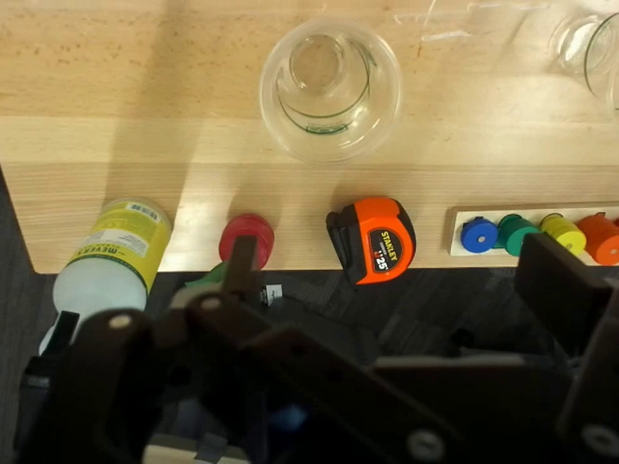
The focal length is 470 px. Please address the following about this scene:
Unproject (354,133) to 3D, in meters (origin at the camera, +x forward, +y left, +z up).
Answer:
(0.443, -0.043, 0.093)

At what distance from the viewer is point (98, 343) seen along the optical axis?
9.6 centimetres

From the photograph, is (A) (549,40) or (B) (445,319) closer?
(A) (549,40)

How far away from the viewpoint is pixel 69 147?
0.432 m

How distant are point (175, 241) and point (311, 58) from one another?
228 millimetres

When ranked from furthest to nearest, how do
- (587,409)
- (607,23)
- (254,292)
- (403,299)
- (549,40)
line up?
(403,299)
(549,40)
(607,23)
(254,292)
(587,409)

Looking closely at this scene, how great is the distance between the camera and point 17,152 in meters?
0.431

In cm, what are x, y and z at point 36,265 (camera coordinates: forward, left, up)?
(49.4, 28.3, -3.5)

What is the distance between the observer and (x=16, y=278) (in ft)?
4.955

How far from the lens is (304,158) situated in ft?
1.469

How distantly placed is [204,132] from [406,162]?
0.194 meters

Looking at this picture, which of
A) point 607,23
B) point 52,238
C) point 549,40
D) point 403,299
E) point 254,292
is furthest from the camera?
point 403,299

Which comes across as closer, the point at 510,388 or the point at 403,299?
the point at 510,388

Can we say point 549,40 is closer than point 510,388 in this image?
No

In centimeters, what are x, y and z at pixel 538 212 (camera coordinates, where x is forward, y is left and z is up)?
(49.1, -23.9, 2.0)

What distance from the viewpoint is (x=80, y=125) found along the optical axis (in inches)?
16.63

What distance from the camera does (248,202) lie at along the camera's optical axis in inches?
18.62

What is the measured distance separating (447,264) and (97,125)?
380 millimetres

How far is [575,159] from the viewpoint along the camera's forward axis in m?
0.473

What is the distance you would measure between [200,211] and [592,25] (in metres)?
0.392

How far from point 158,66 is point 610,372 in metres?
0.402

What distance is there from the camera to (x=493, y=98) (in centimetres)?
43.5

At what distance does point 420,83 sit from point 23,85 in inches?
13.41
